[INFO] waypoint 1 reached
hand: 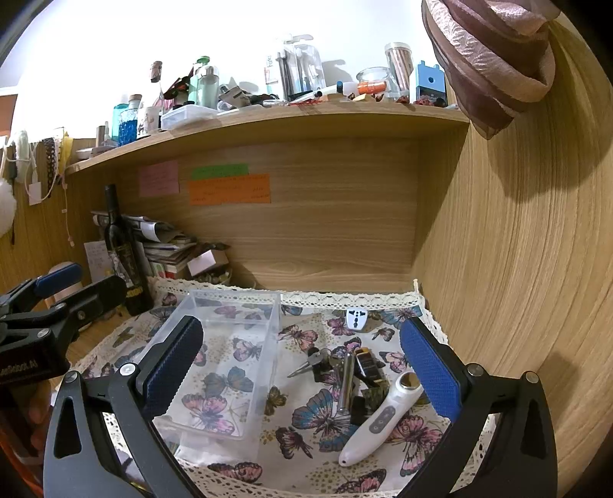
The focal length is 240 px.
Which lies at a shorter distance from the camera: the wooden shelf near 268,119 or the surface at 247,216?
Closer: the wooden shelf near 268,119
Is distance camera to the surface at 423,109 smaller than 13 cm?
No
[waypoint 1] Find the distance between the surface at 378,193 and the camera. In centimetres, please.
Roughly 43.1 cm.
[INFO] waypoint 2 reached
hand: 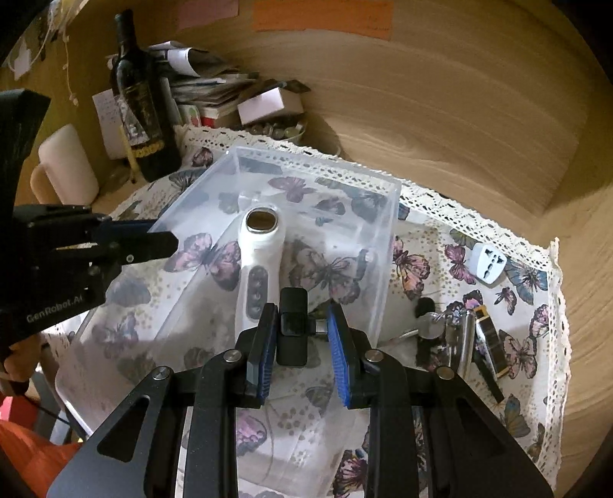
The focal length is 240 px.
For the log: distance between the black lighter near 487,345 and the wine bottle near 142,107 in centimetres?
Straight line: 45.1 cm.
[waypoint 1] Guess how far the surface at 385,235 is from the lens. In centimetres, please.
45.7 cm, roughly.
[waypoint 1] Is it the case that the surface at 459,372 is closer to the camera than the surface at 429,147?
Yes
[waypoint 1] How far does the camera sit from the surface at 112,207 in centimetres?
Roughly 34.6 cm.
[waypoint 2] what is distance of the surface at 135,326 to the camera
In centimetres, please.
Estimated at 15.6 cm.
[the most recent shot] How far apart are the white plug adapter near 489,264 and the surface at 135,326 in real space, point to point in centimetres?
Close to 32.2 cm.
